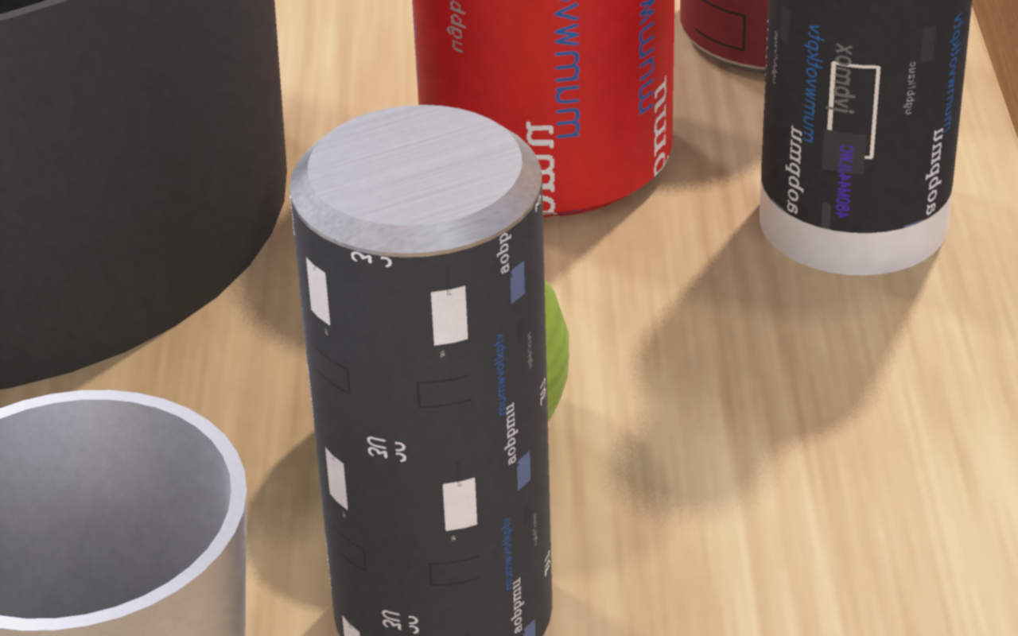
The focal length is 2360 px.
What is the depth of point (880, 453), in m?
0.62
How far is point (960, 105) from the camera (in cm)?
66.6
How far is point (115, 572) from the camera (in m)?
0.51
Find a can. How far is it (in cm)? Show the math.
Position in the image: (428, 371)
Endpoints: (308, 374), (546, 368)
Size in pixels = √((546 - 308)² + (374 - 368)²) = 238 px
Actual size ≈ 5.2 cm
Depth = focal length × actual size / size in pixels = 2360 × 5.2 / 238 = 51.6 cm
